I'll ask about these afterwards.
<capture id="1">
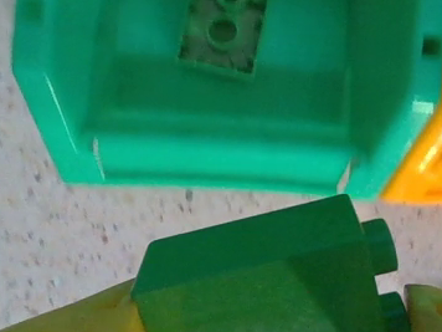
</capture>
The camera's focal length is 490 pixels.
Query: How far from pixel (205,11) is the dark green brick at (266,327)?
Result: Around 0.138m
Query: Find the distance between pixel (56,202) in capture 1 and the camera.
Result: Around 0.218m
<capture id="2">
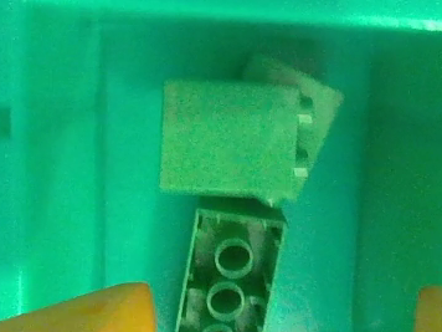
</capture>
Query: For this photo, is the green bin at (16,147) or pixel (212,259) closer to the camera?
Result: The green bin at (16,147)
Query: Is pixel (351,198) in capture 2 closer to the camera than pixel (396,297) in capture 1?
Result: No
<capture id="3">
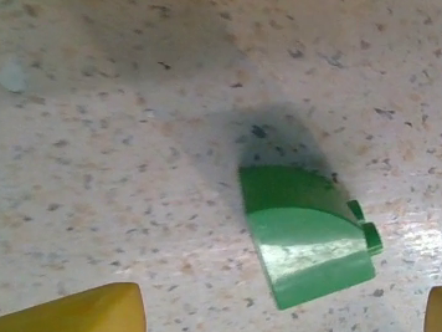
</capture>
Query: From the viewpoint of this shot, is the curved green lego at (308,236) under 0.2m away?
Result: Yes
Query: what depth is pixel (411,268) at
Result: Around 0.167m
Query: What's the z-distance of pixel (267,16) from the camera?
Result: Around 0.138m
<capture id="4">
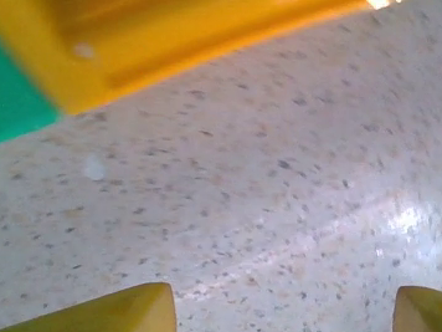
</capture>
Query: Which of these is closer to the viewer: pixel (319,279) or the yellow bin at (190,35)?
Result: The yellow bin at (190,35)
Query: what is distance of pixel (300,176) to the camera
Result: Around 0.199m
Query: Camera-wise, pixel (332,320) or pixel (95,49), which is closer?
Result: Pixel (95,49)
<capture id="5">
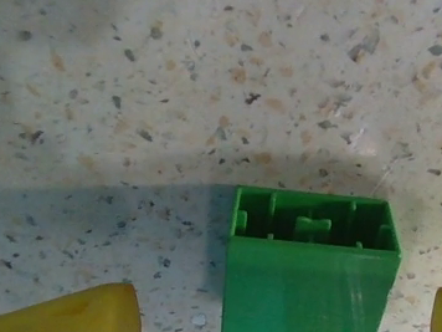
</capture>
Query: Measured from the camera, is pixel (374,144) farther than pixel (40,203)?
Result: No
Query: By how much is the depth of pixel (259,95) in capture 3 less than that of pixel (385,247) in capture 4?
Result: 0.069m
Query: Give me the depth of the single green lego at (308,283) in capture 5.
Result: Around 0.090m
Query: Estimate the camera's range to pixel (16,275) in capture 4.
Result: Around 0.190m
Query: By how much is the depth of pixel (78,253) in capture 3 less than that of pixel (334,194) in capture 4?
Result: 0.042m
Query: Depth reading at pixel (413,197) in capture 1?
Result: Around 0.181m
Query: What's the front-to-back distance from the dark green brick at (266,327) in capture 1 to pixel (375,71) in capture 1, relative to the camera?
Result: Around 0.091m
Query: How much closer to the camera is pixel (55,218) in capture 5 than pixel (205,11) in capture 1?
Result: 0.077m
